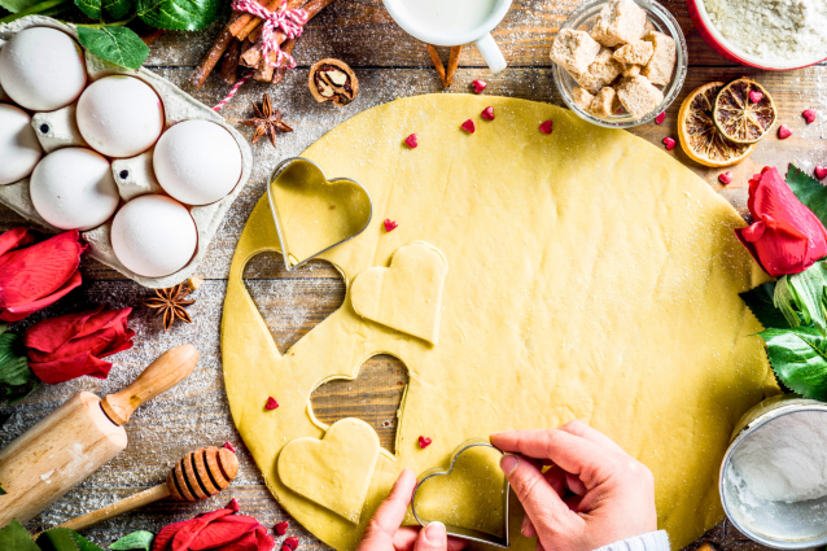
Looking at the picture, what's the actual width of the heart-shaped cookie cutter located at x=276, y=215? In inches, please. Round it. About 2 inches across.
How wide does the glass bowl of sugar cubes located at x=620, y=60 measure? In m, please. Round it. About 0.07 metres, judging by the image.
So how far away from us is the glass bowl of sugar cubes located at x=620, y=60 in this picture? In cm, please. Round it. I'd say 38 centimetres.
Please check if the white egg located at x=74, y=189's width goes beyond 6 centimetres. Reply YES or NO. NO
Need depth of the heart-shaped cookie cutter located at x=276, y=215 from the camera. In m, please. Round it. Estimated at 0.40 metres.
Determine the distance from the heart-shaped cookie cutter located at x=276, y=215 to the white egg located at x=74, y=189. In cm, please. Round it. Close to 10 centimetres.
